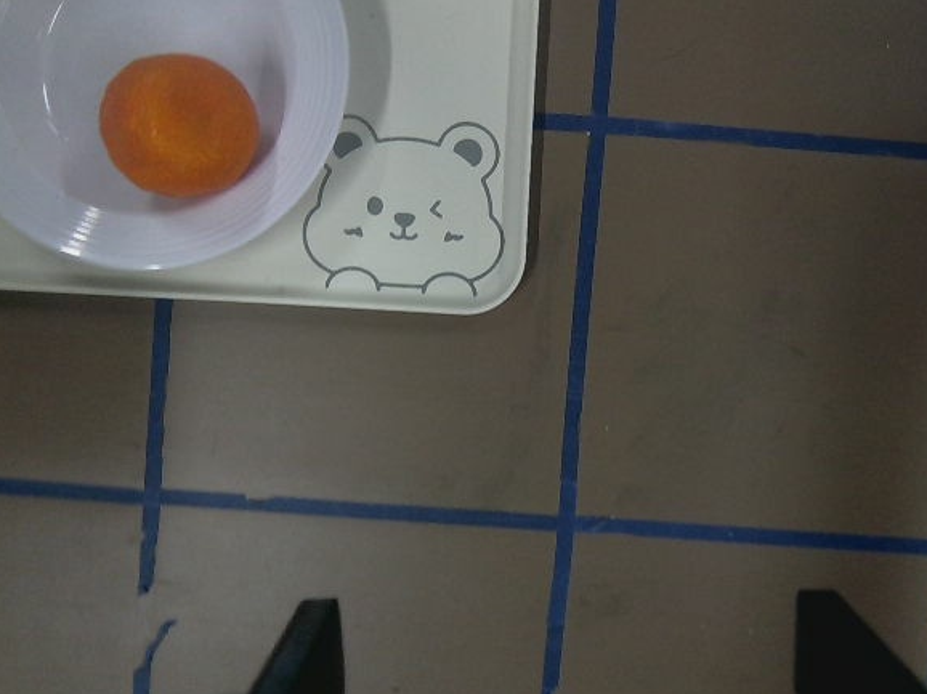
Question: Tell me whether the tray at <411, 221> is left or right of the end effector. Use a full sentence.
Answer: Horizontally, the tray at <411, 221> is offset from the gripper to the left.

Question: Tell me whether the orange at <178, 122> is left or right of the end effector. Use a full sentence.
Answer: Horizontally, the orange at <178, 122> is offset from the gripper to the left.

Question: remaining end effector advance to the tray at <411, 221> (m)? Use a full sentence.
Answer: To be level with the tray at <411, 221>, the gripper must still advance 0.28m.

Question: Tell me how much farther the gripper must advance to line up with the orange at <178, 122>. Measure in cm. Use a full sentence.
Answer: The forward offset of the orange at <178, 122> from the gripper's fingertips along the gripper's axis is 24cm.

